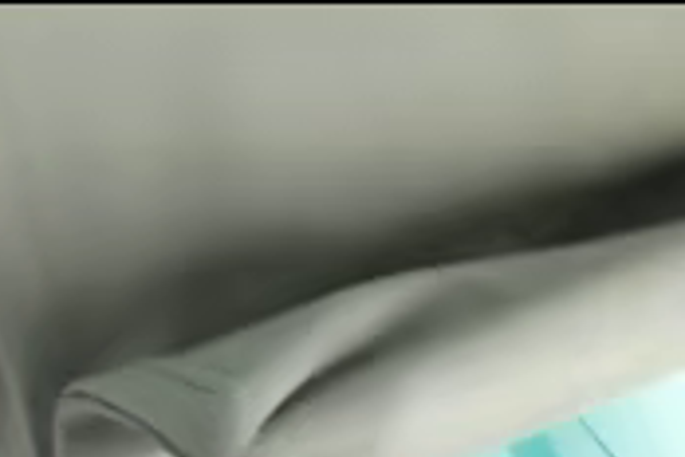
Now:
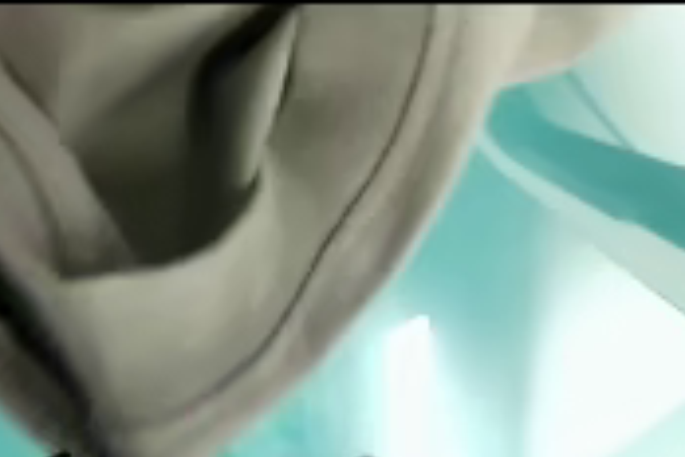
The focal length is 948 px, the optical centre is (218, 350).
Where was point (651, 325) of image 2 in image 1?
out of view
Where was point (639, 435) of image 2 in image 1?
out of view
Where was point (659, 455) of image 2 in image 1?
out of view
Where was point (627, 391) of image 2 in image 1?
out of view
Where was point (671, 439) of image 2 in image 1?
out of view
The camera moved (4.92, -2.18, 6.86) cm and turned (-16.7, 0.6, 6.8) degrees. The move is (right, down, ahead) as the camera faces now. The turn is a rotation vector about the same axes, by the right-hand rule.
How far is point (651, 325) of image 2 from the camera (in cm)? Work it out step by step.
Match in image 1: out of view, so can't triangulate
Depth by eye ≈ 41.3 cm
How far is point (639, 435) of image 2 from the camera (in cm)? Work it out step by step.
Match in image 1: out of view, so can't triangulate
Depth by eye ≈ 44.4 cm
